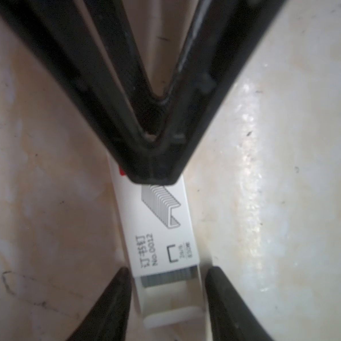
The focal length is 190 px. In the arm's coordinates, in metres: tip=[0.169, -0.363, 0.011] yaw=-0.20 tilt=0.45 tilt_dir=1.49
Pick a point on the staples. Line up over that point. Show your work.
Staples: pixel (167, 277)
Spot straight below the gripper: (167, 280)
Offset right in the picture ≈ 0.000 m
Offset up in the picture ≈ 0.002 m
Picture right, in the arm's axes = (cos(yaw), sin(yaw)) = (cos(-0.20), sin(-0.20)) = (0.980, -0.199)
Picture up, in the arm's axes = (-sin(yaw), cos(yaw)) = (0.199, 0.980)
Move = offset right × picture right + offset up × picture up = 0.000 × (0.980, -0.199) + 0.002 × (0.199, 0.980) = (0.000, 0.002) m
Target = tip + move = (0.169, -0.363) + (0.000, 0.002) = (0.169, -0.361) m
Length of the move = √(0.000² + 0.002²) = 0.002 m
Lined up before moving (within 0.02 m)? 0.002 < 0.02, so yes
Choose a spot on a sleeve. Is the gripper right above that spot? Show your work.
Sleeve: pixel (154, 225)
Spot straight below the gripper: (167, 280)
Offset right in the picture ≈ -0.006 m
Offset up in the picture ≈ 0.027 m
Picture right, in the arm's axes = (cos(yaw), sin(yaw)) = (cos(-0.20), sin(-0.20)) = (0.980, -0.199)
Picture up, in the arm's axes = (-sin(yaw), cos(yaw)) = (0.199, 0.980)
Move = offset right × picture right + offset up × picture up = -0.006 × (0.980, -0.199) + 0.027 × (0.199, 0.980) = (-0.001, 0.028) m
Target = tip + move = (0.169, -0.363) + (-0.001, 0.028) = (0.168, -0.335) m
Length of the move = √((-0.001)² + 0.028²) = 0.028 m
Lined up (within 0.02 m)? 0.028 ≥ 0.02, so no
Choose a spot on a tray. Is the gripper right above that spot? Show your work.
Tray: pixel (169, 307)
Spot straight below the gripper: (167, 280)
Offset right in the picture ≈ 0.001 m
Offset up in the picture ≈ -0.011 m
Picture right, in the arm's axes = (cos(yaw), sin(yaw)) = (cos(-0.20), sin(-0.20)) = (0.980, -0.199)
Picture up, in the arm's axes = (-sin(yaw), cos(yaw)) = (0.199, 0.980)
Move = offset right × picture right + offset up × picture up = 0.001 × (0.980, -0.199) + (-0.011) × (0.199, 0.980) = (-0.001, -0.011) m
Target = tip + move = (0.169, -0.363) + (-0.001, -0.011) = (0.168, -0.374) m
Length of the move = √((-0.001)² + (-0.011)²) = 0.011 m
Lined up (within 0.02 m)? 0.011 < 0.02, so yes
